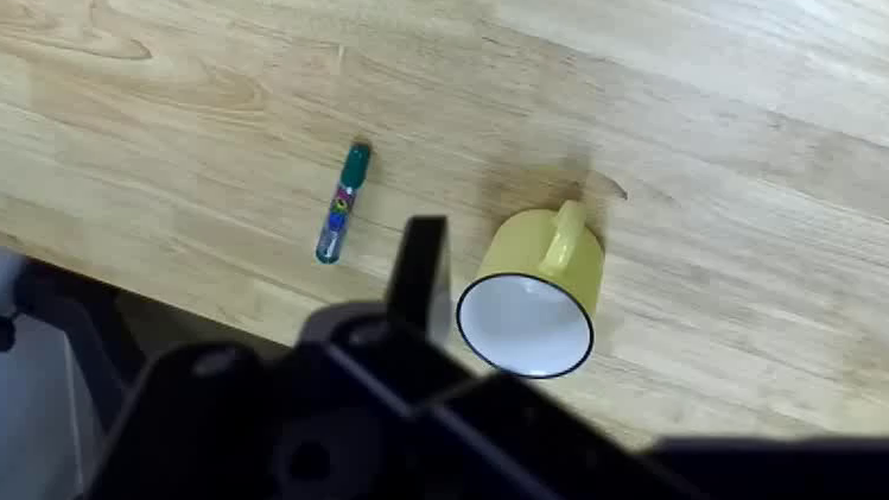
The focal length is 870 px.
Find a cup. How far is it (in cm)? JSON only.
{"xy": [527, 303], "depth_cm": 59.2}
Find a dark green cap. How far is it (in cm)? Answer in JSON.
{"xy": [354, 172], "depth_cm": 65.1}
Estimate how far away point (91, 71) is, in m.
0.680
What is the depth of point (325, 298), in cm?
75.1
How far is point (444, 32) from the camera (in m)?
0.588
